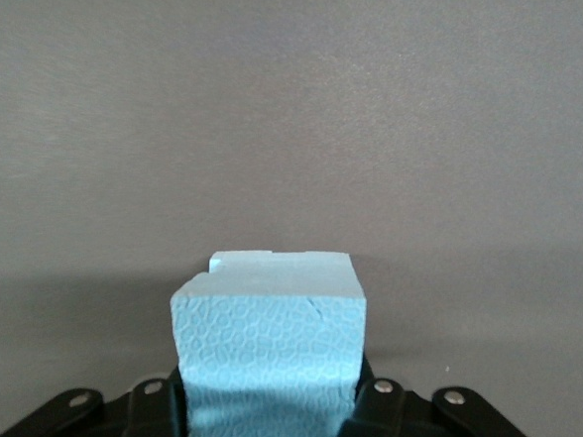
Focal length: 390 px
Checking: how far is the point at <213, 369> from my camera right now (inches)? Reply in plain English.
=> The z-distance from the camera to the point at <213, 369> is 5 inches.
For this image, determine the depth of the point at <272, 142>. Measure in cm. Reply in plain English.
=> The z-distance from the camera to the point at <272, 142> is 18 centimetres.
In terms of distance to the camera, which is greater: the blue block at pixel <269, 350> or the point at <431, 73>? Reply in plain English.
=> In terms of distance to the camera, between the blue block at pixel <269, 350> and the point at <431, 73> the larger belongs to the point at <431, 73>.
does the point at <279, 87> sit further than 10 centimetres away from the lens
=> yes
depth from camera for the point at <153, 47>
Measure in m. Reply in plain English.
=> Seen from the camera, the point at <153, 47> lies at a depth of 0.18 metres.
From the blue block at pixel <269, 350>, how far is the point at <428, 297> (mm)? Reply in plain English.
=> The blue block at pixel <269, 350> and the point at <428, 297> are 104 millimetres apart.
